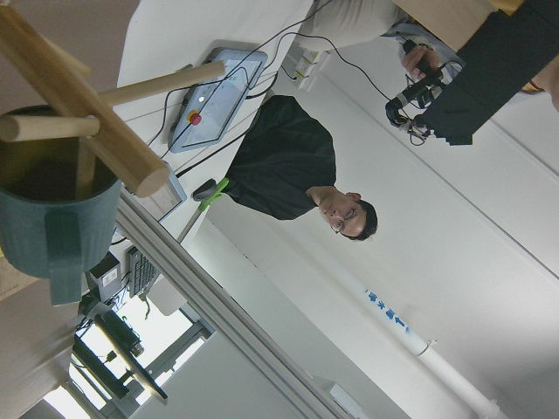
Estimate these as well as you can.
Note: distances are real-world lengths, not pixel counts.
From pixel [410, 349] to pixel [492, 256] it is 0.79m.
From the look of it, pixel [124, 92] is 0.25m from the camera.
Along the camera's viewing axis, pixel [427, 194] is 2.49m out.
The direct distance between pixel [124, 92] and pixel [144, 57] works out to 0.57m.
